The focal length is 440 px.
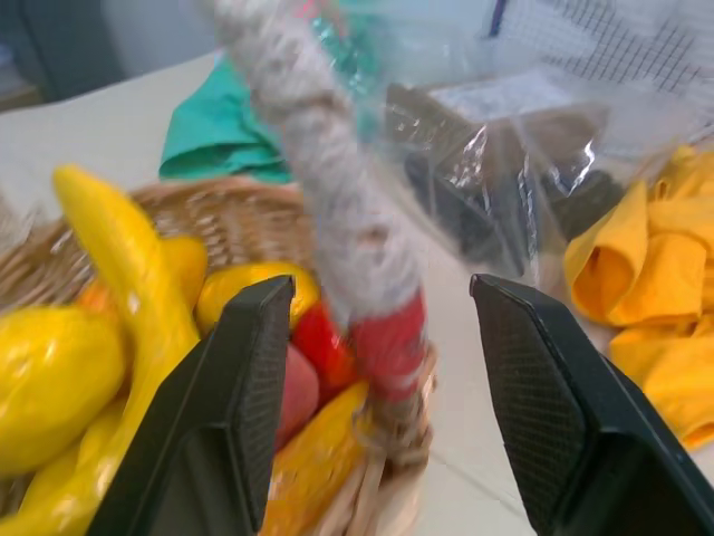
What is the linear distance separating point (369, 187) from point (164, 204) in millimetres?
193

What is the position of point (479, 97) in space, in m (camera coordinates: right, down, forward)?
(0.113, -0.150, 0.393)

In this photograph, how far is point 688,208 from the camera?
1.047 feet

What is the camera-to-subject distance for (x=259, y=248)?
25.9 centimetres

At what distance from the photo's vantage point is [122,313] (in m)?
0.181

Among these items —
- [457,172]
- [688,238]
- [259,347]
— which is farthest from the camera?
[457,172]

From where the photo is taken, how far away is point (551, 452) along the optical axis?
0.215ft

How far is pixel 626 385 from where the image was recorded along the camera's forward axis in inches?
2.44

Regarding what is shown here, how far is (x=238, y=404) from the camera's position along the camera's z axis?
0.061 m

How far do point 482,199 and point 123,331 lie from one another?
273 millimetres

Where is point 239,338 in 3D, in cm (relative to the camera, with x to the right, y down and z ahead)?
(-1.8, 1.2, 7.3)

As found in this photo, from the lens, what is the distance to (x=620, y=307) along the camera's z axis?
29.0 cm

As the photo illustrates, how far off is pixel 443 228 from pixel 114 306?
0.266 metres

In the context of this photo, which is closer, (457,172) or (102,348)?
(102,348)

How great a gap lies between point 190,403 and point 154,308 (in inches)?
4.97

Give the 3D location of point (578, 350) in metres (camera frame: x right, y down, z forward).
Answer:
(0.034, 0.013, 0.067)

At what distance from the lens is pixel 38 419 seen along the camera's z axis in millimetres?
156

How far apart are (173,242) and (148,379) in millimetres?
91

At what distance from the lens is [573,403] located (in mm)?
60

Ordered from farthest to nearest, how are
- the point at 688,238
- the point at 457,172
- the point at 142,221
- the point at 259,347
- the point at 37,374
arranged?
the point at 457,172
the point at 688,238
the point at 142,221
the point at 37,374
the point at 259,347

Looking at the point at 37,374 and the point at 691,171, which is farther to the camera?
the point at 691,171

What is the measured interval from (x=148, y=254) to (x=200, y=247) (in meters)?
0.058
